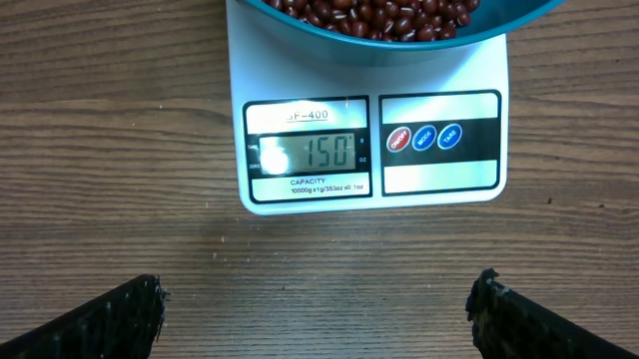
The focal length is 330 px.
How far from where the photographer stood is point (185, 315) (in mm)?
194

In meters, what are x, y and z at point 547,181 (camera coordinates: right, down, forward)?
(0.142, 0.001, 0.201)

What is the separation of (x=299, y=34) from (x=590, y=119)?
20.0 centimetres

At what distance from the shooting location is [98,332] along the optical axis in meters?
0.070

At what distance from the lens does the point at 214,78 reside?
7.65 inches

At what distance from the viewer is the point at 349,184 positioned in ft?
0.595

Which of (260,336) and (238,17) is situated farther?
(260,336)

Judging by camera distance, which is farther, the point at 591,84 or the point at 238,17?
the point at 591,84

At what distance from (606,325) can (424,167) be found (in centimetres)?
15.8

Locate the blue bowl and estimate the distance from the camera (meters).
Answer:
(399,45), 0.095 meters

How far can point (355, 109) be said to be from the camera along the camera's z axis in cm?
17.6

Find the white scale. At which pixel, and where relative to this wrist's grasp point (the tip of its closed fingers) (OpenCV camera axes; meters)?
[374, 150], offset (0.031, -0.051, 0.084)

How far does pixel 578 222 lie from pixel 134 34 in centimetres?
29.7

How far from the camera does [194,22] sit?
194 millimetres

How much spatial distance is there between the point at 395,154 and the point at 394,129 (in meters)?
0.014

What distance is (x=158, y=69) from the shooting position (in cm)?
19.3

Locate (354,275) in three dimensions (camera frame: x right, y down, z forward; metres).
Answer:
(0.021, 0.058, 0.197)

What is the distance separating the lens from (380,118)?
0.177 meters
